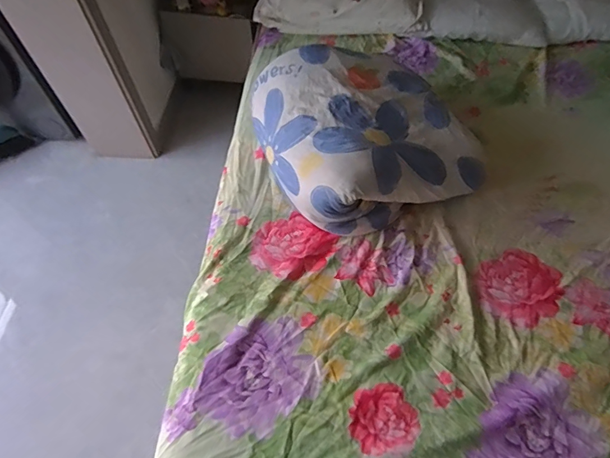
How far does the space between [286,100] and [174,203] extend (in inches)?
30.69

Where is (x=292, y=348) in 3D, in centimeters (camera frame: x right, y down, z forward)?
(-2.7, 26.6, 97.4)

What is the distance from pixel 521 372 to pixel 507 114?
2.716 ft

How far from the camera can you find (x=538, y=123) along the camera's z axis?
1332 millimetres

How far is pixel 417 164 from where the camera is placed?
40.13 inches

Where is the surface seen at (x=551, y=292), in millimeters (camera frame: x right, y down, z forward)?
(605, 155, 1014)

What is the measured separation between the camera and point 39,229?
5.841 ft

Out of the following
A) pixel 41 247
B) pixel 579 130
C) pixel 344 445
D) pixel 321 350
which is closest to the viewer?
pixel 344 445

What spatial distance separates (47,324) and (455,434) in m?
1.398

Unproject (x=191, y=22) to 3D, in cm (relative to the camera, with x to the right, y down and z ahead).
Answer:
(-45.4, -83.2, 173.5)

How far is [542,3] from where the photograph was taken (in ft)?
4.989

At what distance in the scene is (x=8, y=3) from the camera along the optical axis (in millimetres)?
1412

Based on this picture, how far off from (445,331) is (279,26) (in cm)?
119.5

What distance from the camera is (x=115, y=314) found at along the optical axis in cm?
153.7

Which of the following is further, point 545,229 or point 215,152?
point 215,152

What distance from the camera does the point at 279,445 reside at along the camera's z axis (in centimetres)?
86.8

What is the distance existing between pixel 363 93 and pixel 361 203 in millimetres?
294

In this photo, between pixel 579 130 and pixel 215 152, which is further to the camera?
pixel 215 152

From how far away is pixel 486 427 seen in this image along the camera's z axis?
2.828 feet

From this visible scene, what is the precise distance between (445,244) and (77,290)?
1.311 metres

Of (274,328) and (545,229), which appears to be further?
(545,229)

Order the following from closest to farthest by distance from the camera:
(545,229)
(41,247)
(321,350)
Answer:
(321,350), (545,229), (41,247)

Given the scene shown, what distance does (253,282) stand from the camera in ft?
3.478
